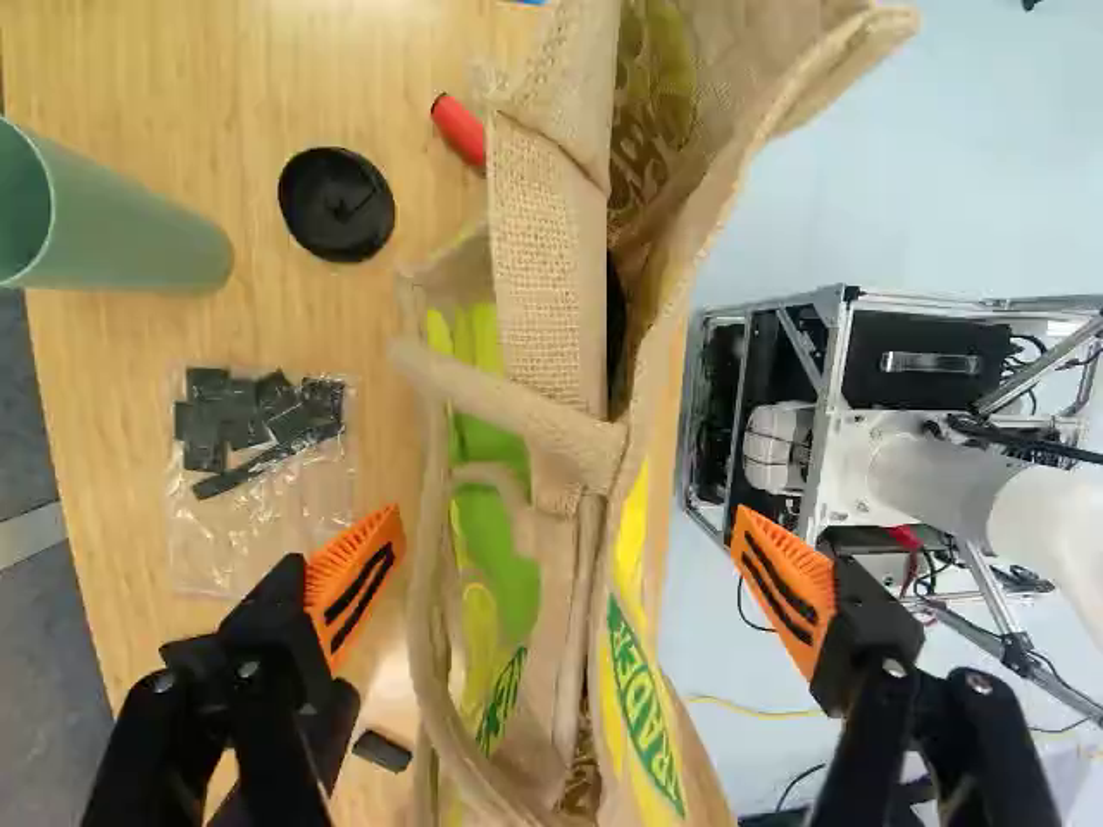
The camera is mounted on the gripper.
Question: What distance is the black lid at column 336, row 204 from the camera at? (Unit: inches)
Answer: It's 13.5 in away.

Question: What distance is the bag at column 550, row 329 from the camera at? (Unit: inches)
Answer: It's 4.6 in away.

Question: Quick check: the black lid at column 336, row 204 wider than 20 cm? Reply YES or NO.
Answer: NO

